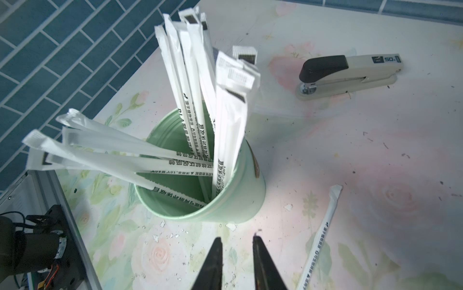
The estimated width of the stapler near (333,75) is 6.0 centimeters.
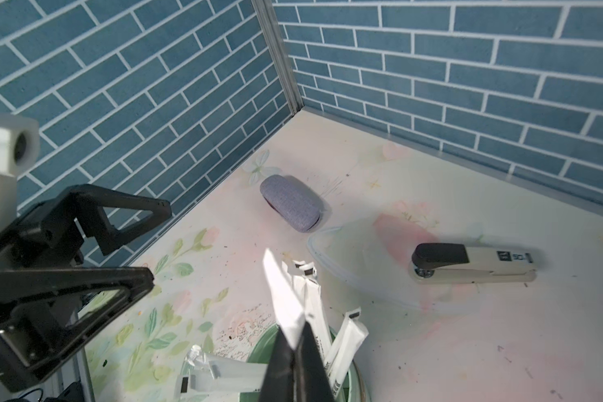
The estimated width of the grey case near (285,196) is 6.5 centimeters.
